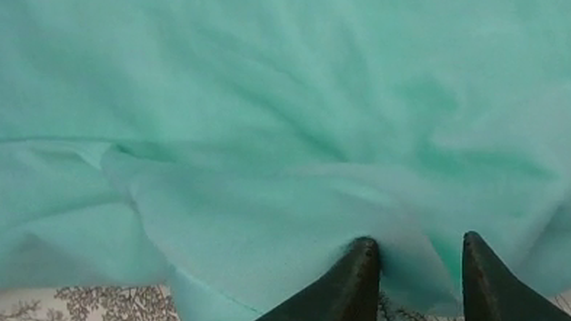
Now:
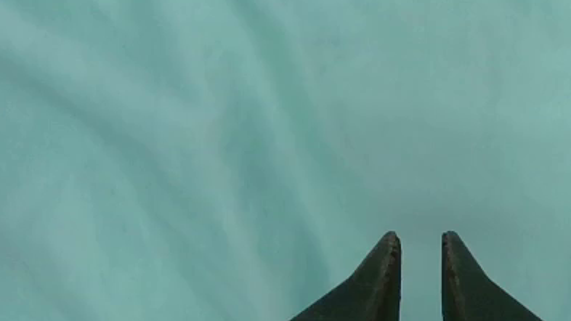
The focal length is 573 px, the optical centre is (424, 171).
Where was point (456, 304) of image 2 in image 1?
on the gripper
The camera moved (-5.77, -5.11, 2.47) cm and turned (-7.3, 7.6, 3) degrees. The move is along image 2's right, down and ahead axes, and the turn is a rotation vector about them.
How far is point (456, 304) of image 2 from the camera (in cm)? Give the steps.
Match in image 1: it moves with the camera, so can't triangulate
Depth by eye ~ 9.7 cm
